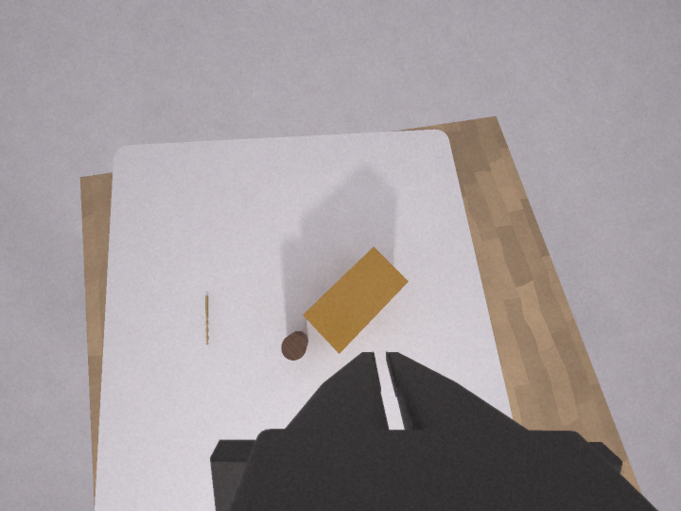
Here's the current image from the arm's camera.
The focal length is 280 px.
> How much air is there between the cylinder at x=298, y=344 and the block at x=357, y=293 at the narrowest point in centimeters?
Approximately 1.3 cm.
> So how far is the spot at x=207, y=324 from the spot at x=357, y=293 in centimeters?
Approximately 16.7 cm.
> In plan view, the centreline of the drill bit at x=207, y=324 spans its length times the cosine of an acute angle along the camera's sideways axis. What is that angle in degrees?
Approximately 84°.
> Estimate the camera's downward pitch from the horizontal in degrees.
Approximately 76°.
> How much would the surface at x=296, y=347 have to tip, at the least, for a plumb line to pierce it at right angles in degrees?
Approximately 0°.
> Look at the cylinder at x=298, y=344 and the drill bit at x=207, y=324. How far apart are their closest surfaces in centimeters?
Approximately 8.3 cm.
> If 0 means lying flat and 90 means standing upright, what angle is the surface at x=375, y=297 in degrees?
Approximately 0°.
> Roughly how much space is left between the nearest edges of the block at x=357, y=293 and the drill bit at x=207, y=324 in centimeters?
Approximately 10.3 cm.
